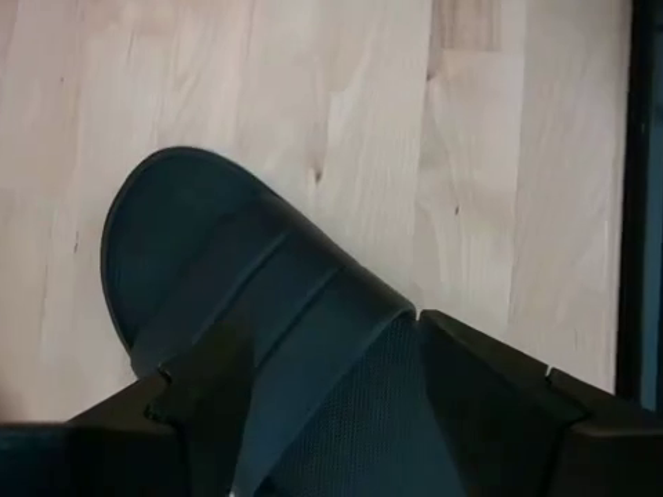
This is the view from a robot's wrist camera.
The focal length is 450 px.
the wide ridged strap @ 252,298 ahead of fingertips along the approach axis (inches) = 3
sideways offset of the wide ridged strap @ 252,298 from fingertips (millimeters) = left: 23
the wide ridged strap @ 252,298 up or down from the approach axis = down
